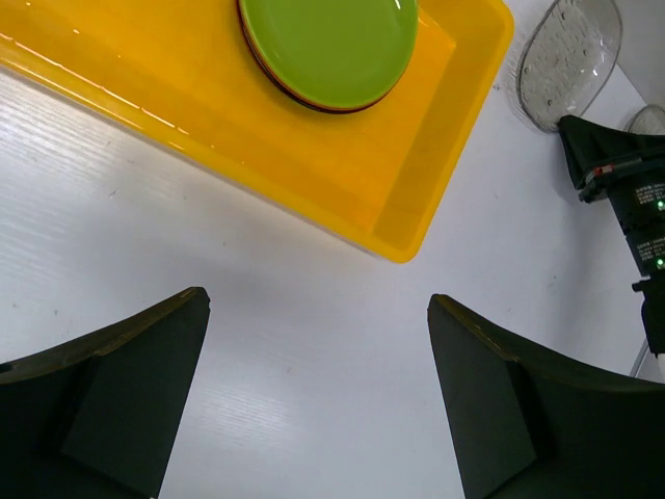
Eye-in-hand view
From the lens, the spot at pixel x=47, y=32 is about 26.5 cm away.
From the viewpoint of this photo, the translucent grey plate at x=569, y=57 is 48.3 cm away.
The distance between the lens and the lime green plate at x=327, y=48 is 30.6 cm.
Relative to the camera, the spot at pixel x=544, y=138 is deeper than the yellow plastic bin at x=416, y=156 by 9.9 cm.
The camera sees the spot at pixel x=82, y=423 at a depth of 7.7 cm.
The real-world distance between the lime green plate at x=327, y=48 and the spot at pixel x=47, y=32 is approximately 18.8 cm.
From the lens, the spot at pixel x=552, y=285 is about 54.8 cm away.
